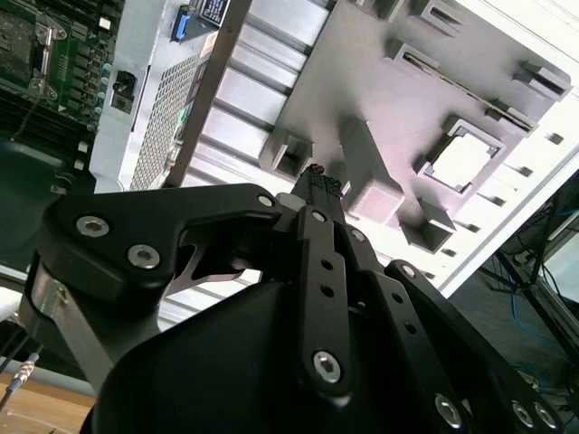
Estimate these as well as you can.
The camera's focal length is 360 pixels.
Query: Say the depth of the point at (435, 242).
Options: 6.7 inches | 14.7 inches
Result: 14.7 inches
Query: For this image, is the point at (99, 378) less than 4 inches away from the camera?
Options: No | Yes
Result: Yes
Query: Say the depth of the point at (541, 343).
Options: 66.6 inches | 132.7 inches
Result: 66.6 inches
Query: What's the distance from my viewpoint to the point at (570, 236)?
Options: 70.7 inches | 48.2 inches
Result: 48.2 inches
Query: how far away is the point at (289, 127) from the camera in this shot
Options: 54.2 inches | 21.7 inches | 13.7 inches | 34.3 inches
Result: 13.7 inches
